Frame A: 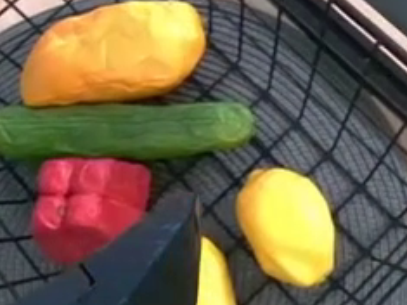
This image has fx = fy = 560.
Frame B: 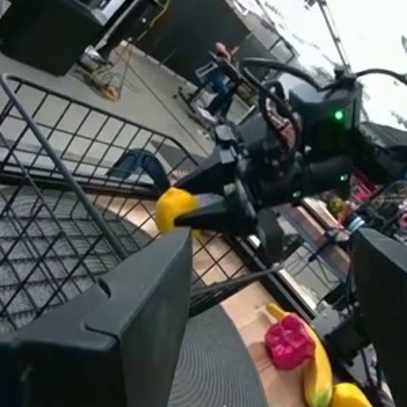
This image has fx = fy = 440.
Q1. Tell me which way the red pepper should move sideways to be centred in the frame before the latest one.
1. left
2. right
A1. 2

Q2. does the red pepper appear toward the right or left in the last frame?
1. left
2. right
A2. 2

